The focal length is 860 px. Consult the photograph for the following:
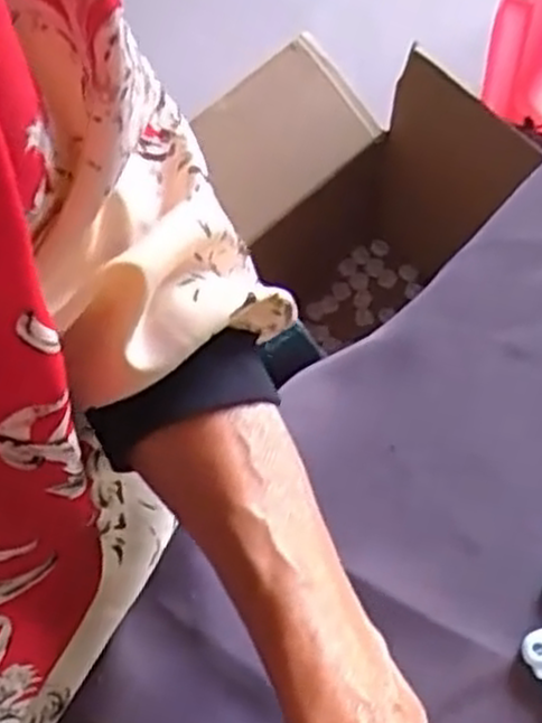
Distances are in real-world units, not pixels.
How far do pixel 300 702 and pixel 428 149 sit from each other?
629 mm

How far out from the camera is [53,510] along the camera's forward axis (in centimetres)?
28.9

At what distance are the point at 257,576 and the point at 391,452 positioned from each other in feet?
0.390

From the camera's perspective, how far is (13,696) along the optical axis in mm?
297

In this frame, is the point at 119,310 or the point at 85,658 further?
the point at 85,658

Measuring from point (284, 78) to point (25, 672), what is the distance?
25.89 inches

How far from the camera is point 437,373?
15.12 inches

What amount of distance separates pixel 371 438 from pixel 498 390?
0.203ft

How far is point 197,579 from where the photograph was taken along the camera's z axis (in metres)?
0.359

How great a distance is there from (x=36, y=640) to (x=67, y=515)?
5.5 cm

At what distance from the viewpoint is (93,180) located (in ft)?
0.804

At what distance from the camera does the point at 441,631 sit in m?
0.343

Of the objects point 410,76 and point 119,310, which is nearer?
point 119,310

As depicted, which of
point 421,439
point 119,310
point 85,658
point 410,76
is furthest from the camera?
point 410,76

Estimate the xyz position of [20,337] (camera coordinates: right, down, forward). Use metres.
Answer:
(-0.064, -0.005, 0.224)

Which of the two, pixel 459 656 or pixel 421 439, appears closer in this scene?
pixel 459 656

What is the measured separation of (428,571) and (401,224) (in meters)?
0.606

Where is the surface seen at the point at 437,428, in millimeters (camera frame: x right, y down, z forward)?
(74, 30, 376)

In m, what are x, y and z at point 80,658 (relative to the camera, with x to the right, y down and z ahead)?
(-0.076, 0.118, 0.332)

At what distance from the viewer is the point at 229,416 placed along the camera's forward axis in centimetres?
29.4

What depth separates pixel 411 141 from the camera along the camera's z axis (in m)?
0.801

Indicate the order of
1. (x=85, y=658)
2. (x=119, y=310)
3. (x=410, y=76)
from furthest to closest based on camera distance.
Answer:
(x=410, y=76)
(x=85, y=658)
(x=119, y=310)

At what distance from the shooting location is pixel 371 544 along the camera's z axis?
1.173ft
